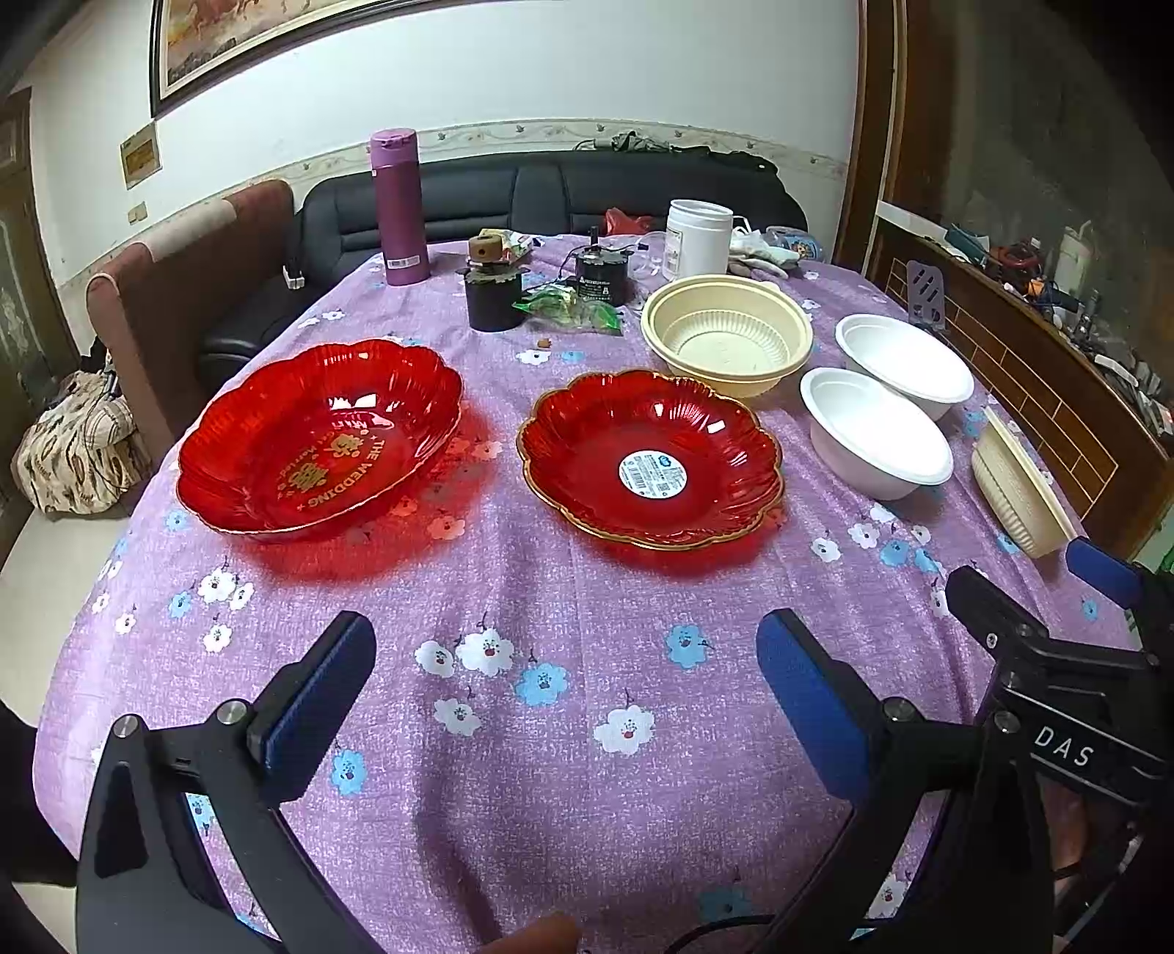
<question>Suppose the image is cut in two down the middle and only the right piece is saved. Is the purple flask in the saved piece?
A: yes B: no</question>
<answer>B</answer>
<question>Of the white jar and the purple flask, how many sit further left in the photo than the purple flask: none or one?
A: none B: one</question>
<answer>A</answer>
